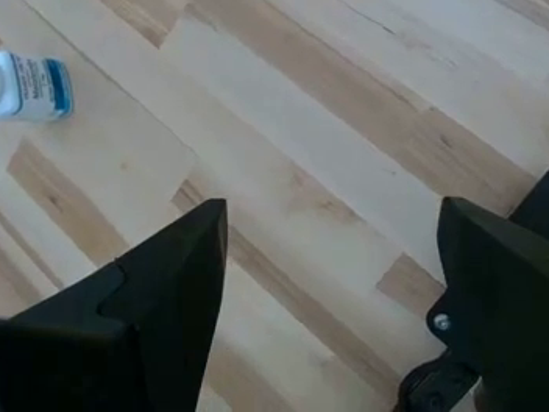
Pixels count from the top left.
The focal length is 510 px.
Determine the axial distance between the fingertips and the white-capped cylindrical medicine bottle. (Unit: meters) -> 0.259
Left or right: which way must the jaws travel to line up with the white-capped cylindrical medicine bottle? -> left
